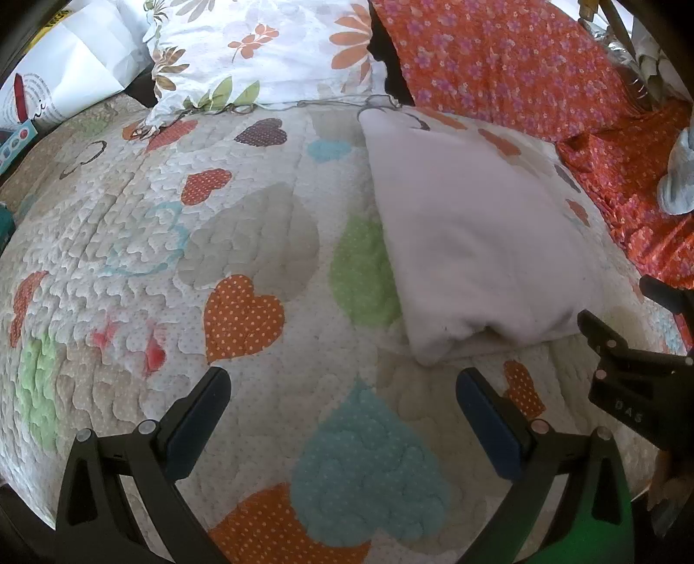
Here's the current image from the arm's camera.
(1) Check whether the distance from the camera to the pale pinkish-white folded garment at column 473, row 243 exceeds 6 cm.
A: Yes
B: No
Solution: A
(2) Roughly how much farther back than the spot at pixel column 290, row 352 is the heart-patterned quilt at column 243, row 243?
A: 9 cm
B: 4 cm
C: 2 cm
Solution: B
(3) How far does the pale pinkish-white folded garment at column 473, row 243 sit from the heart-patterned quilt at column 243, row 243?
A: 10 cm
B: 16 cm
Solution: B
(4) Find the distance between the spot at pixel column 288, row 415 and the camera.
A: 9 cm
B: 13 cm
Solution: B
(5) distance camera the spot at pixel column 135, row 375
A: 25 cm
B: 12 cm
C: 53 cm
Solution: B
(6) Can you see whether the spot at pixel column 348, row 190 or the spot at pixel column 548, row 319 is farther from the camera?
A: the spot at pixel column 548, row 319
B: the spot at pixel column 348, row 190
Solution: B
